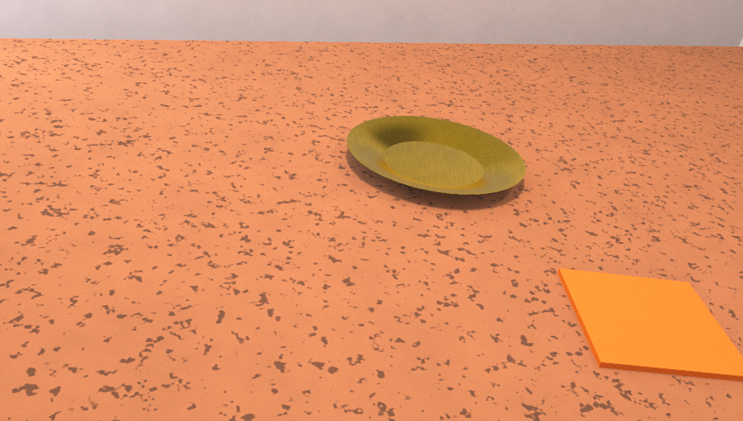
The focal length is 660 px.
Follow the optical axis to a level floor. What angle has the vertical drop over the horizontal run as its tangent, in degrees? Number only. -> 29
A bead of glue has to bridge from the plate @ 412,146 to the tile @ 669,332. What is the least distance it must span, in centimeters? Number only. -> 10.4
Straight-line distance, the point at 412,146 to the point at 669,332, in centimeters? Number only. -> 32.5
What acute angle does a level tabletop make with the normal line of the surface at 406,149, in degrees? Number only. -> 90
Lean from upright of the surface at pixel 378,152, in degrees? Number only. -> 66
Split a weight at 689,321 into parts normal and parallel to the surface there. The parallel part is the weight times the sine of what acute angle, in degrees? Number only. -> 0
